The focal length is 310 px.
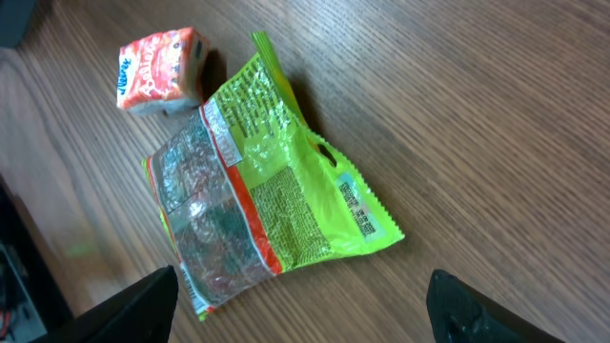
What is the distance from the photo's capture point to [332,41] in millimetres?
203

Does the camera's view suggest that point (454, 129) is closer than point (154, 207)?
Yes

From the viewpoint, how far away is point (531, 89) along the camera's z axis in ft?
0.524

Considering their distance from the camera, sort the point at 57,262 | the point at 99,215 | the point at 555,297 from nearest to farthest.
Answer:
1. the point at 555,297
2. the point at 99,215
3. the point at 57,262

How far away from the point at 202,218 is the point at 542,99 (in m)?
0.212

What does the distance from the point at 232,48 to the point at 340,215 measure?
0.498ft

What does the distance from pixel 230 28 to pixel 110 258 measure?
0.797 feet

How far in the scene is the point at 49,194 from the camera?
338 millimetres

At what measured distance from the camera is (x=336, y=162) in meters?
0.176

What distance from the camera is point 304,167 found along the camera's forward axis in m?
0.189

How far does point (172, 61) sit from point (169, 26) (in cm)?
7.5

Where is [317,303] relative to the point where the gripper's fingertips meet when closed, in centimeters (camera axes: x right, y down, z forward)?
(1.1, 5.5, 11.4)

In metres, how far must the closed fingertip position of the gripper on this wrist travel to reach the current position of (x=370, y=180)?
0.112

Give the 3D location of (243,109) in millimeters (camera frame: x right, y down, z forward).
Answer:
(-39, -41, 206)

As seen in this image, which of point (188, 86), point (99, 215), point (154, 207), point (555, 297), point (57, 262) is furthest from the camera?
point (57, 262)

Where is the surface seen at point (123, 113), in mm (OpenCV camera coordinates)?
(-166, -53, 285)

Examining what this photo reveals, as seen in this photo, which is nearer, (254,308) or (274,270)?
(274,270)

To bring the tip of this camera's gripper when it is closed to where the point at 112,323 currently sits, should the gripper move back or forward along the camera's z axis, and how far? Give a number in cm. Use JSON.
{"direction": "back", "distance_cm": 3.1}

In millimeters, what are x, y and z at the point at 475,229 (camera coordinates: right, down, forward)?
(96, 33, 171)

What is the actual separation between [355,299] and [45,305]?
326 millimetres

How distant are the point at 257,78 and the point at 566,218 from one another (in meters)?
0.187

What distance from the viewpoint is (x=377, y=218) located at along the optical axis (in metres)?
0.166

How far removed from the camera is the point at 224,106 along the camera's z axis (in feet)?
0.688

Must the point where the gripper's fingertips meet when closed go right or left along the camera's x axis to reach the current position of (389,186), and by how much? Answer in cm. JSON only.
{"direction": "right", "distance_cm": 5.4}

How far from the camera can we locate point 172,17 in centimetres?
25.9

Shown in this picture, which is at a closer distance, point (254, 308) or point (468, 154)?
point (468, 154)

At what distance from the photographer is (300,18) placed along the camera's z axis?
21.2 cm
